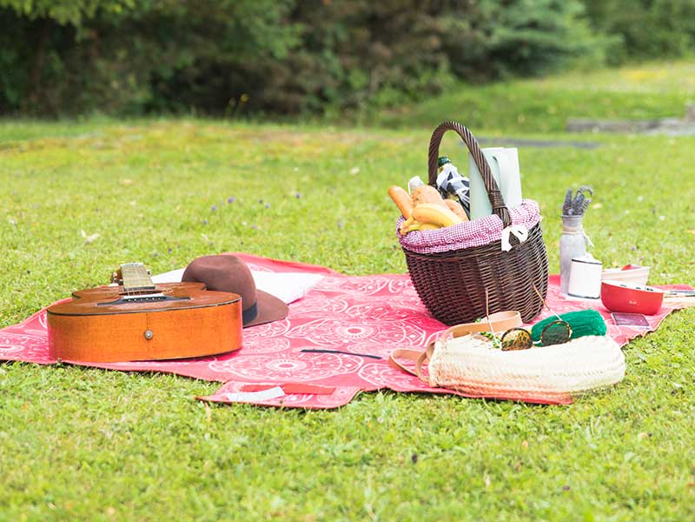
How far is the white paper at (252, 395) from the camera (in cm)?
292.9
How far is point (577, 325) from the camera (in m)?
3.293
